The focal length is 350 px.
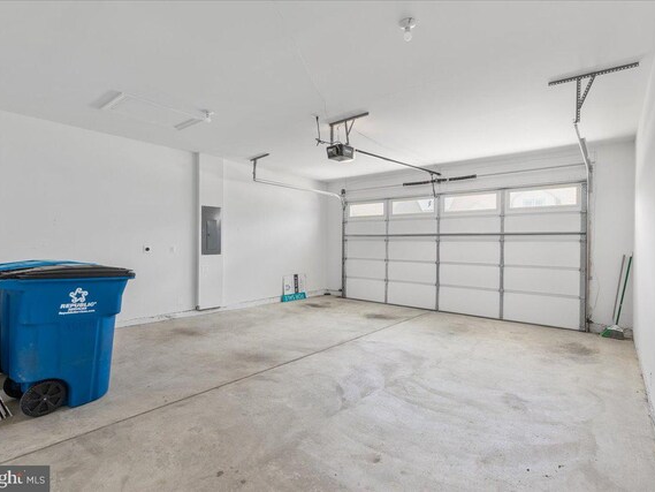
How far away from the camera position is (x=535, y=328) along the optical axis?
18.3 feet

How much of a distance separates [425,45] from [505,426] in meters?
2.98

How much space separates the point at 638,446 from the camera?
2240 millimetres

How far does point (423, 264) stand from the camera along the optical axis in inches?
288

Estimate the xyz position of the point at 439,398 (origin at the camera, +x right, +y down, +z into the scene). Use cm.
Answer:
(98, 133, 300)

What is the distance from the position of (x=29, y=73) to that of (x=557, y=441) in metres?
5.43

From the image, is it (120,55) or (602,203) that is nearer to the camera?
(120,55)

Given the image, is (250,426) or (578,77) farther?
(578,77)

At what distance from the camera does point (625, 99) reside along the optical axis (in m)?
3.64

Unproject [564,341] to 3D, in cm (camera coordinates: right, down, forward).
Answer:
(336, 135, 478)

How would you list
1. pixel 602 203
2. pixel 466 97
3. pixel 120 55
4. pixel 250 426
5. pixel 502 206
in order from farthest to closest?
pixel 502 206, pixel 602 203, pixel 466 97, pixel 120 55, pixel 250 426

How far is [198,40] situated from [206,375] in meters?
3.03

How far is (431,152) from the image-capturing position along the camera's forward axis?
5.95m

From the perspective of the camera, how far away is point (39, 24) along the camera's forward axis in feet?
8.57

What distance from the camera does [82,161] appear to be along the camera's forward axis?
201 inches

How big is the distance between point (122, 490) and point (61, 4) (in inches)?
120

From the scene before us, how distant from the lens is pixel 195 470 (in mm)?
2046

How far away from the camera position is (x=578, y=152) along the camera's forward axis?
5.47m

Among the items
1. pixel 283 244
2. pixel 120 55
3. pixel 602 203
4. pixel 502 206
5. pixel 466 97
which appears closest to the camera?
pixel 120 55

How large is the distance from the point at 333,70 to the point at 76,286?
2784mm

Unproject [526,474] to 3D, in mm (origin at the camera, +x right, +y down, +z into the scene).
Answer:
(1172, 1339, 1992)

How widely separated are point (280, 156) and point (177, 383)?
436 cm
